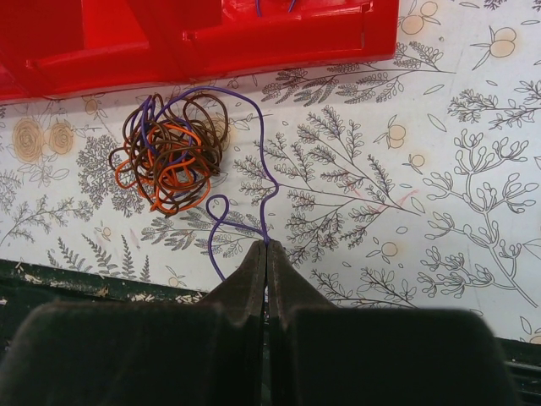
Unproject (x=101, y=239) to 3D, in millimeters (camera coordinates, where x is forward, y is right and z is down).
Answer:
(275, -141, 28)

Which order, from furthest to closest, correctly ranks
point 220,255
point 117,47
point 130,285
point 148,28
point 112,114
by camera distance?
point 130,285 → point 112,114 → point 220,255 → point 117,47 → point 148,28

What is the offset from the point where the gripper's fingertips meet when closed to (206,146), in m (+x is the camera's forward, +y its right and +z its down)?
(0.054, -0.038, -0.056)

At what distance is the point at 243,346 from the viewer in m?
0.05

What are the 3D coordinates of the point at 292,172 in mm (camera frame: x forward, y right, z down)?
(216, 14, -22)

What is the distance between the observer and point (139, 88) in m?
0.25

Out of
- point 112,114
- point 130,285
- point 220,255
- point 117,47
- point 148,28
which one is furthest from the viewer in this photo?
point 130,285

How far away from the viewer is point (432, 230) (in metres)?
0.19

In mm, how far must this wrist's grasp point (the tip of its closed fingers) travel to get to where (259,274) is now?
48

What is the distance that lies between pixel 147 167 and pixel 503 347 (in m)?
0.24

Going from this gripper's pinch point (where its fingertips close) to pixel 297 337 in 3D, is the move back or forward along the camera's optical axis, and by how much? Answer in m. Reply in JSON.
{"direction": "back", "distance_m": 0.116}

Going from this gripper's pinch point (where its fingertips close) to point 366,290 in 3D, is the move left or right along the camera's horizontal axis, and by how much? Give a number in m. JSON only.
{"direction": "right", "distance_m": 0.061}

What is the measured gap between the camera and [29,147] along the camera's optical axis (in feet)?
0.96

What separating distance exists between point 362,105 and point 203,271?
15.8 centimetres

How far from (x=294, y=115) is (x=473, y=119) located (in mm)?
102

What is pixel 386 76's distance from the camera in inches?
7.55

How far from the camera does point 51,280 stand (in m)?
0.33

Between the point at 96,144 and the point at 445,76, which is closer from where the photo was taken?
the point at 445,76

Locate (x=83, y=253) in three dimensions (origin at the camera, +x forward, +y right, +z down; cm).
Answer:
(28.4, -16.1, 4.0)

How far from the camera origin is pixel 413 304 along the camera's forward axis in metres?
0.20

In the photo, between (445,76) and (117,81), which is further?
(117,81)

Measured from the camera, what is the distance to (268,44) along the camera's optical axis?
0.573 feet

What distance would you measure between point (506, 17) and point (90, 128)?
28.9 cm

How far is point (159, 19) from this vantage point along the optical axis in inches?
6.75

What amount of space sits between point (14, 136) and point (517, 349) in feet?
1.36

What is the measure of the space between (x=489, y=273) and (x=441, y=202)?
0.05m
